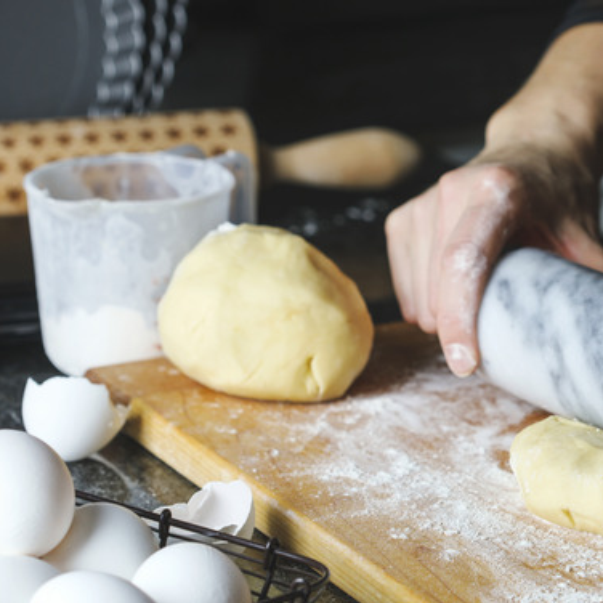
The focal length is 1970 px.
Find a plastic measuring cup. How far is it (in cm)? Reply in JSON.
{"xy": [114, 247], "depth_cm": 102.3}
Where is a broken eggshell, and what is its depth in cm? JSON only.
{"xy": [71, 416], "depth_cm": 94.5}
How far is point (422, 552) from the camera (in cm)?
84.6
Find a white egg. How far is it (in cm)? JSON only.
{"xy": [8, 494], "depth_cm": 75.6}
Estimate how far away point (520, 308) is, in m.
0.978
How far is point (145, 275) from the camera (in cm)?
103.4
